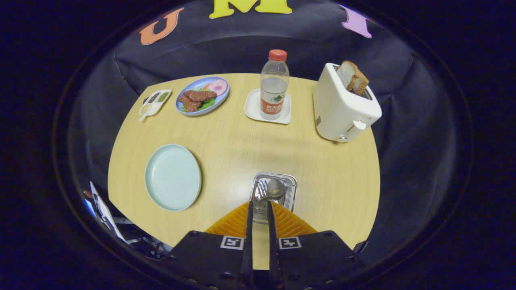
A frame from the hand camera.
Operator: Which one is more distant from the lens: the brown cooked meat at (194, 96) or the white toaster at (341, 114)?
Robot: Of the brown cooked meat at (194, 96) and the white toaster at (341, 114), the more remote from the camera is the brown cooked meat.
